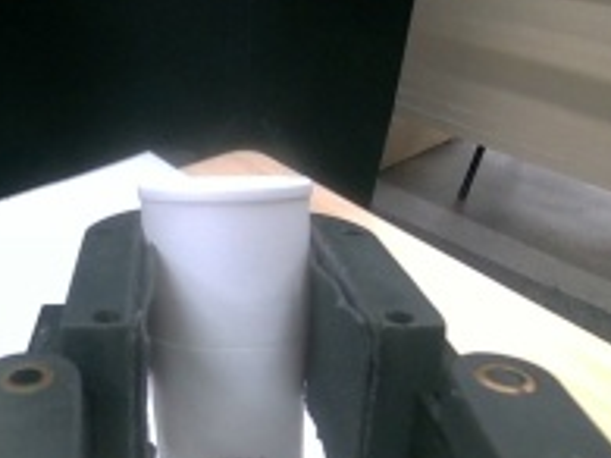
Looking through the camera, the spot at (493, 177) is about 203 centimetres away.
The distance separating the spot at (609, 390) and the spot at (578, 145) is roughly 119 centimetres.
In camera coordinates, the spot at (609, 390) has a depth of 39 centimetres.
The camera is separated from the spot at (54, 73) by 90 centimetres.
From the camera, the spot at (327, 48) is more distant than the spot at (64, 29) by 38 centimetres.
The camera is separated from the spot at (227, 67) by 111 centimetres.
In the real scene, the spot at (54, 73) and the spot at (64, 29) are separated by 6 centimetres, point to point.
